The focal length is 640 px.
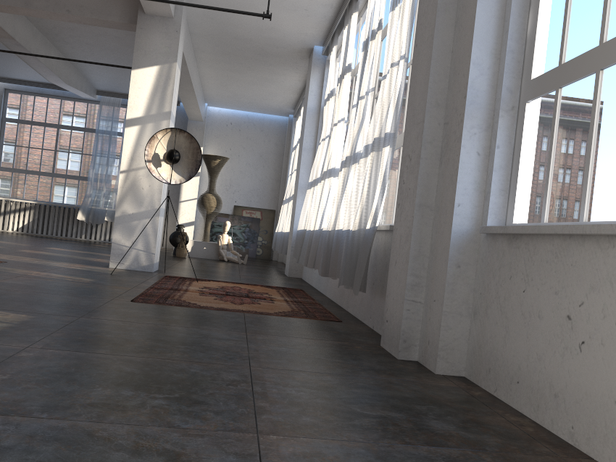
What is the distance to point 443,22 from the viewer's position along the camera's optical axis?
4.03 meters

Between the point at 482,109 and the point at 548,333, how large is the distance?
4.78 feet

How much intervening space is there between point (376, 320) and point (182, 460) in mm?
3480

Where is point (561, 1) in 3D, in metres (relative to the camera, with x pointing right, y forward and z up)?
(1.29, 3.27, 1.17)

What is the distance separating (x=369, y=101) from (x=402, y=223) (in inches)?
99.2

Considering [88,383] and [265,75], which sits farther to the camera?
[265,75]

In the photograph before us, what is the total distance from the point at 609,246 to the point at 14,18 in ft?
35.6

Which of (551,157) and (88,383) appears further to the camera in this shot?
(551,157)

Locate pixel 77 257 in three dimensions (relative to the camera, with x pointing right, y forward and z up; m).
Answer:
(-3.62, 10.07, -0.41)

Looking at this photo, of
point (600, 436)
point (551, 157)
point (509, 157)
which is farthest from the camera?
point (509, 157)

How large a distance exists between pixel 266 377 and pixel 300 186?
8.12 meters

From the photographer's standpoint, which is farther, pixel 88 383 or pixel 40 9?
pixel 40 9

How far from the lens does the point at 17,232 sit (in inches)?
659

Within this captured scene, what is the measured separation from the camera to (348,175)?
6.55 metres

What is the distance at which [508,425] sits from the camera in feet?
8.81

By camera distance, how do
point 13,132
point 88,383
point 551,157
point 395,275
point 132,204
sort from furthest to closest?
point 13,132
point 132,204
point 395,275
point 551,157
point 88,383

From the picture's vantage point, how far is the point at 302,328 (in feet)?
16.0

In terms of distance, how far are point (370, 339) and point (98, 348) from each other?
2.08 meters

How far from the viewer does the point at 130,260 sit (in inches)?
343

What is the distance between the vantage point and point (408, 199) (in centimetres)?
419

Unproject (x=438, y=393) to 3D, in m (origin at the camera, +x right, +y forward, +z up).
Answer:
(0.65, 3.15, -0.80)

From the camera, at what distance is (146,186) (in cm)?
874

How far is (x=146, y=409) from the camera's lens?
7.69ft
